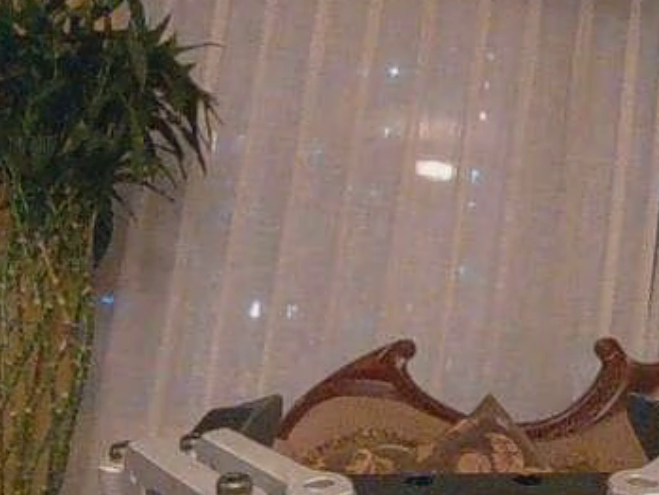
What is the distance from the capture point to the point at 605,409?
1.993 m

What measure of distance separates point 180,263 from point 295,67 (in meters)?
0.828

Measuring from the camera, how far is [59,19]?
6.563ft

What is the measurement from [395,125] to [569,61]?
2.257ft

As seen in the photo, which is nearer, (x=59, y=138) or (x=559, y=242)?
(x=59, y=138)

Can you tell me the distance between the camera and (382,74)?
272.8 centimetres

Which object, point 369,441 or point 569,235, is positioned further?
point 569,235

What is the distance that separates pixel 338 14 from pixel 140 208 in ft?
3.331

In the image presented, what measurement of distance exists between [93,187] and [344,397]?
2.842 ft

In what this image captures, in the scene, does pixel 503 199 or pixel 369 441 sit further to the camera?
pixel 503 199

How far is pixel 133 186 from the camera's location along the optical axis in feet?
8.952

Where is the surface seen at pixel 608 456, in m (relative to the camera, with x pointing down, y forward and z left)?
(0.556, 1.910, -0.742)

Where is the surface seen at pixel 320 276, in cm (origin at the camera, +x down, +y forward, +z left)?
(10.5, 270.5, 2.9)

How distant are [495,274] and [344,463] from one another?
1.131m

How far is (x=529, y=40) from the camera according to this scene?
2.682 metres

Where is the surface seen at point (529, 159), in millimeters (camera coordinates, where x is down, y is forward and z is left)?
(-321, 2651, -730)

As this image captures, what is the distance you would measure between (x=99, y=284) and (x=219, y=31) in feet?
3.342

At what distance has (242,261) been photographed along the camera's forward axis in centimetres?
273.5

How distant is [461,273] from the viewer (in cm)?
265.5

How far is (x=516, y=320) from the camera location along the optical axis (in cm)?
262.7

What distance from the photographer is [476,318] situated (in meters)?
2.642
